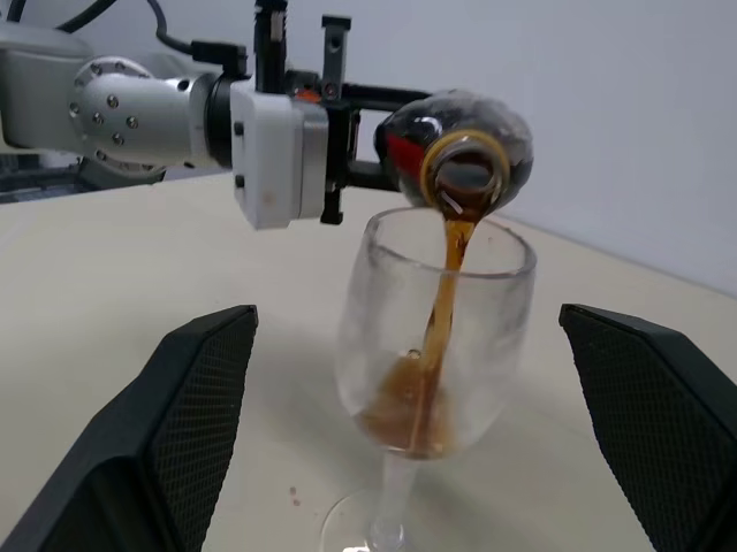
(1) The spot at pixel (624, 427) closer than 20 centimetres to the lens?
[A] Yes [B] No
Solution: A
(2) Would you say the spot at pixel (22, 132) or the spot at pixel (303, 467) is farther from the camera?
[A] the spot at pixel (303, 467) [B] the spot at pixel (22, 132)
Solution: A
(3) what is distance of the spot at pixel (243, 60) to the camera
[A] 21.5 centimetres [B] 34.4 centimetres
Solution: A
